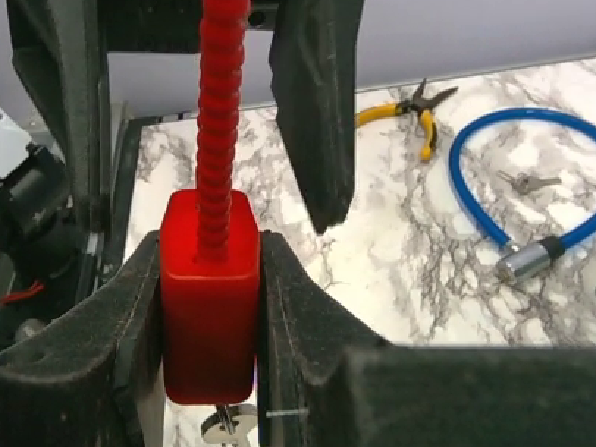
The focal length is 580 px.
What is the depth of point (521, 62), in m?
0.811
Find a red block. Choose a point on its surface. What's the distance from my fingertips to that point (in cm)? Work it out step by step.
Where the fingertips would meet: pixel (224, 245), depth ≈ 14.9 cm
Red block: pixel (207, 296), depth ≈ 10.5 cm
Forward = object depth − fingertip depth = 10.5 − 14.9 = -4.4 cm
Right of the fingertips ≈ -0.1 cm
Down from the fingertips ≈ 0.4 cm
Distance = √(forward² + right² + down²) = √((-4.4)² + (-0.1)² + 0.4²) = 4.4 cm
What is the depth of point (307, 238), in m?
0.591
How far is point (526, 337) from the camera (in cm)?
47.3
